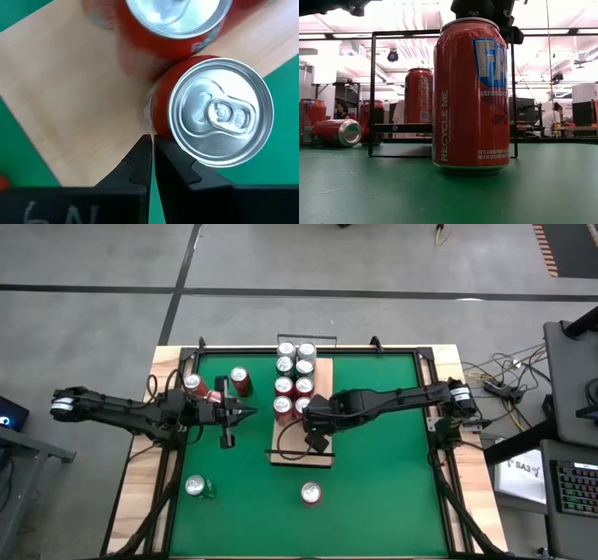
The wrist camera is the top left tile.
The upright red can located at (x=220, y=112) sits 110 millimetres from the camera.
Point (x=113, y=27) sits 204 millimetres from the camera.
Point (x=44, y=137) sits 207 millimetres from the camera.
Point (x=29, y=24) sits 204 millimetres from the camera.
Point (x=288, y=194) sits 37 millimetres from the camera.
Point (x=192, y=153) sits 107 millimetres from the camera.
